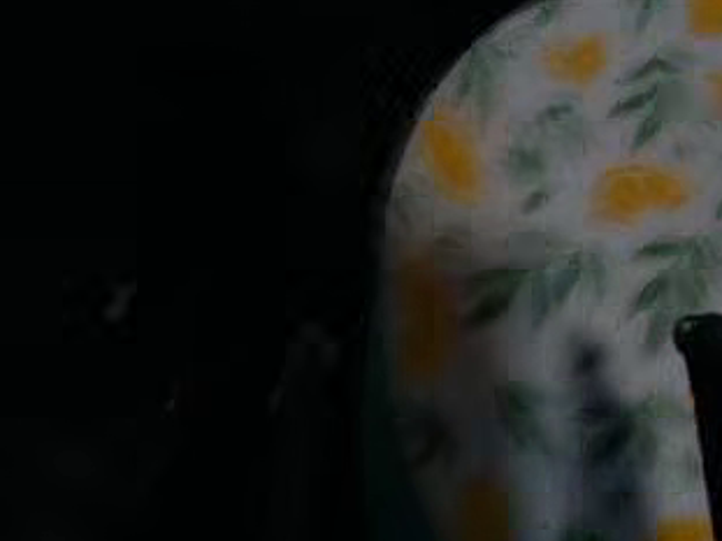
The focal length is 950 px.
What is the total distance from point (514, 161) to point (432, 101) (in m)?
0.02

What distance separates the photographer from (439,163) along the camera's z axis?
16.0cm

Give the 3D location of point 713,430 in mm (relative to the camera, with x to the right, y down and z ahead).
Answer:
(36, 16, 93)

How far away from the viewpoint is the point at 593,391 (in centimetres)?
15.7

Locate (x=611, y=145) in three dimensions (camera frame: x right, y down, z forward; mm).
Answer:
(50, -25, 183)

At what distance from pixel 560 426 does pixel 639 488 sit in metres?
0.02

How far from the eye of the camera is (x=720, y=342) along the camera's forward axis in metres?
0.10

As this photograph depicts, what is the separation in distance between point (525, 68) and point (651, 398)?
66 mm

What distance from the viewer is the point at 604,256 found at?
172 mm

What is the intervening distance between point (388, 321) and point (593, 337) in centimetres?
4.1

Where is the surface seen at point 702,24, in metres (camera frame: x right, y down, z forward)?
(0.073, -0.053, 0.194)

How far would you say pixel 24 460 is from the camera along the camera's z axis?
0.15 metres

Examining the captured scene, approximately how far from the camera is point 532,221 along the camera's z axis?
0.17 m

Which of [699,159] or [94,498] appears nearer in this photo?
[94,498]

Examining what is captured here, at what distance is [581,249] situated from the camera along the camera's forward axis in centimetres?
17.0

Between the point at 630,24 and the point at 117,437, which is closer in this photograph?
the point at 117,437

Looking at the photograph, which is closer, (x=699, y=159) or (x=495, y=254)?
(x=495, y=254)

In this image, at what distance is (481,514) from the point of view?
0.14m

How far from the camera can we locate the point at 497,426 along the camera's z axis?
142mm
